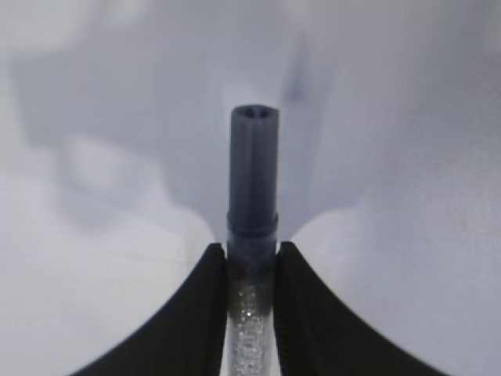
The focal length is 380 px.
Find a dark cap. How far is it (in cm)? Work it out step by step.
Location: (251, 173)
Edge pixels: (252, 237), (254, 105)
Size in the image = √((254 - 252)² + (237 - 105)²) = 132 px
True size ≈ 3.5 cm
Distance = focal length · true size / size in the image = 380 · 3.5 / 132 = 10.1 cm
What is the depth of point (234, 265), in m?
0.109
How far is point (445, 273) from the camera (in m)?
0.140
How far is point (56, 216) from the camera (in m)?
0.132
